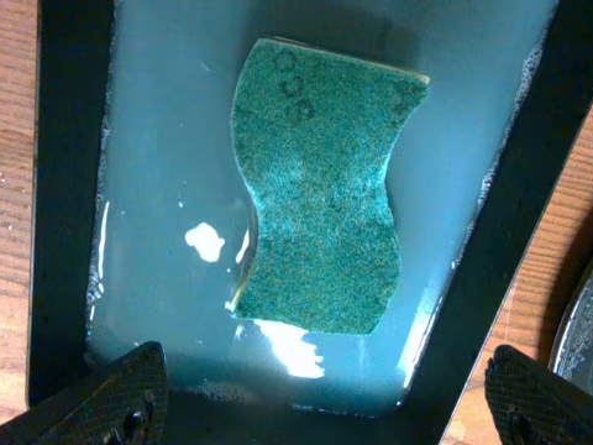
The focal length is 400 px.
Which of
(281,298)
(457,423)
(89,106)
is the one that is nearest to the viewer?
(89,106)

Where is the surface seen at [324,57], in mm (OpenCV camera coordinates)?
(11, -67, 162)

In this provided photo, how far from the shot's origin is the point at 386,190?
0.189m

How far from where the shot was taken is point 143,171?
185 mm

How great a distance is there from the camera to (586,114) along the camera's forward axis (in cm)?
15.4

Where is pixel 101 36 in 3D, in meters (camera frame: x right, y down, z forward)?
(-0.075, -0.072, 0.161)

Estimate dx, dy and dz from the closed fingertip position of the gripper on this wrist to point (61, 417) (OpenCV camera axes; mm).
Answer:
(-42, -4, -32)

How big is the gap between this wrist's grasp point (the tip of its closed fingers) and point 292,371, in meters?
0.139

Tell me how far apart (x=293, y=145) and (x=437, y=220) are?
0.082 meters

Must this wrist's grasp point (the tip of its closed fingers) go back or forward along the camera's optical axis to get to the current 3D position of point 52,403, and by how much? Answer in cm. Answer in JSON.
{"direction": "back", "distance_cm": 2.8}

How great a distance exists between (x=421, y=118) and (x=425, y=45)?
31 millimetres

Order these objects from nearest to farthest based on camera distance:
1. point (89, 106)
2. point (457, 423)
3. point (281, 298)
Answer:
point (89, 106) → point (281, 298) → point (457, 423)

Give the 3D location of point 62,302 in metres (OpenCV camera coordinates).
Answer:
(-0.102, 0.035, 0.183)

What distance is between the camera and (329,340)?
218 millimetres

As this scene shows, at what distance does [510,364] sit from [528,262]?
147 millimetres

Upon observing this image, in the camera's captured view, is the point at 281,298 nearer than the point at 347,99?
No

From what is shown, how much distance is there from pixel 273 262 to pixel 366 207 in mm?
51

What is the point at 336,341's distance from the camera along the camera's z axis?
0.218m

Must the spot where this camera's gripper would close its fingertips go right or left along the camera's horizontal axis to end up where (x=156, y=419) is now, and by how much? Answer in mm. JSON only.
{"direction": "left", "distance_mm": 38}

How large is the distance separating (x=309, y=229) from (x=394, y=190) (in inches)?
1.77

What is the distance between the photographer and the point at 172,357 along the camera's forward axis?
219 millimetres

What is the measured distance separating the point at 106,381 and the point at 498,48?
0.187 metres

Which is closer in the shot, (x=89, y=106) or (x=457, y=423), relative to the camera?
(x=89, y=106)

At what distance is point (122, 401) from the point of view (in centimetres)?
7.9

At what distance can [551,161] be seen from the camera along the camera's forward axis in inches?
6.58

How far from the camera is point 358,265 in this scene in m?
0.192

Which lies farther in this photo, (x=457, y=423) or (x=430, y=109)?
(x=457, y=423)
